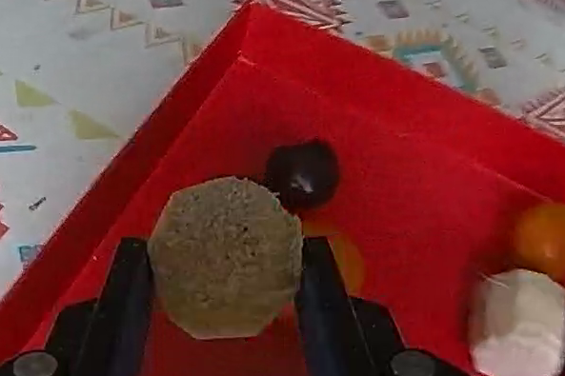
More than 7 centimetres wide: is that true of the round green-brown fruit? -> No.
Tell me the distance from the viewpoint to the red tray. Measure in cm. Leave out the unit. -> 25.4
